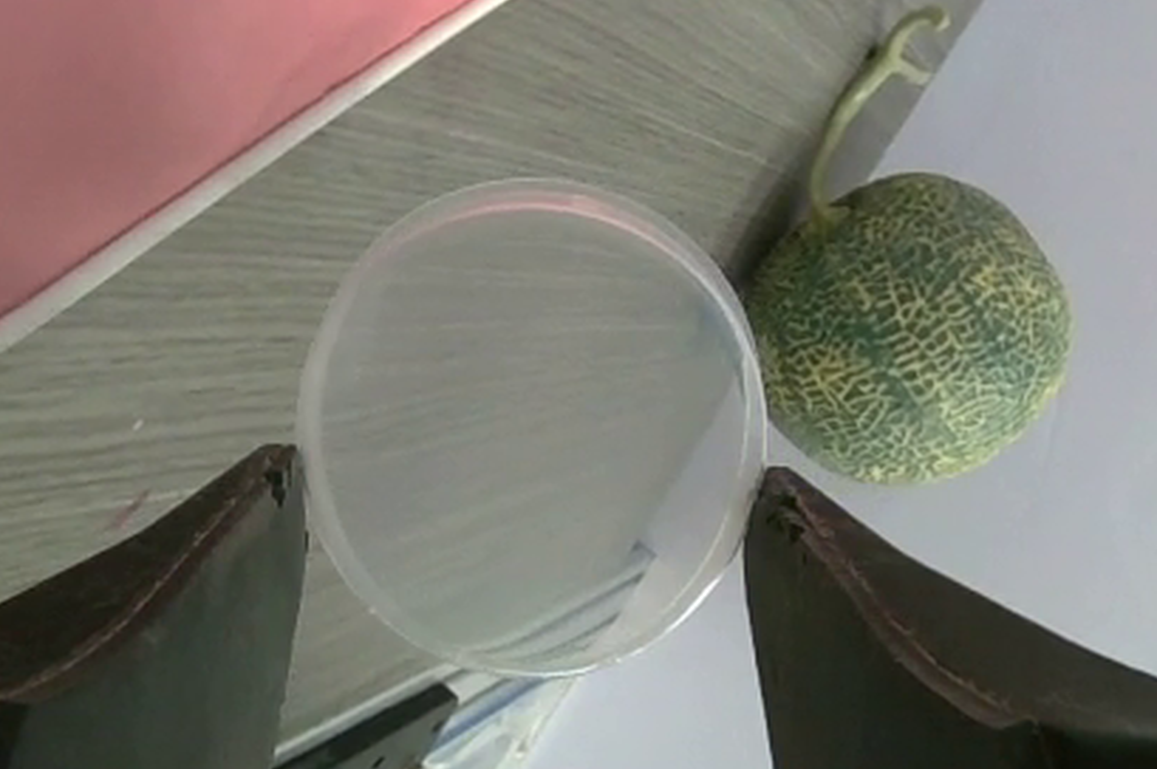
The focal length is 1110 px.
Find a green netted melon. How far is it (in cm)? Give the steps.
Location: (909, 318)
Edges: (818, 210), (993, 454)
Apparent span = √((993 − 818)² + (454 − 210)²) = 300 px
Actual span ≈ 11.0 cm
Depth = focal length × actual span / apparent span = 1110 × 11.0 / 300 = 40.7 cm
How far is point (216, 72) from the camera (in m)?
0.133
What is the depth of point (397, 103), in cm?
20.3
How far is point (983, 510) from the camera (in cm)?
53.5
